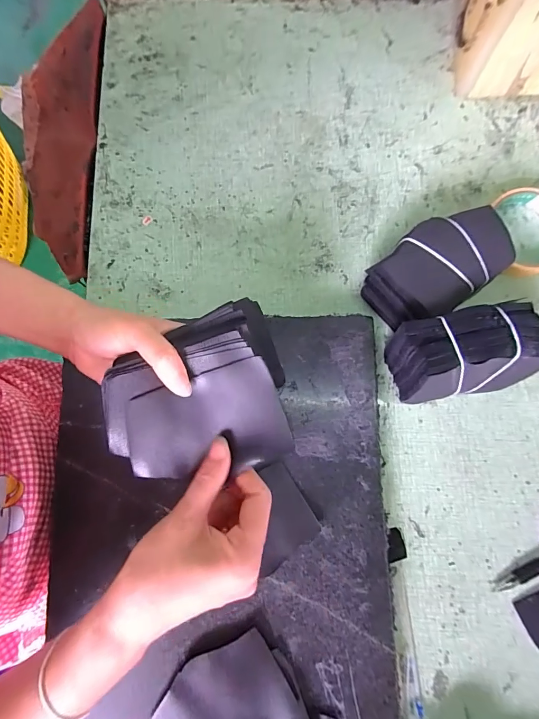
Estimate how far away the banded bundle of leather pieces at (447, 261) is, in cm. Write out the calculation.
Edges: (375, 312), (500, 217)
Physical size ~ 15.1 cm
Size in pixels = sqrt((500 - 375)**2 + (312 - 217)**2) = 157 px
Focal length ~ 360 px
Distance from the camera = focal length * physical size / size in pixels = 360 * 15.1 / 157 = 34.6 cm
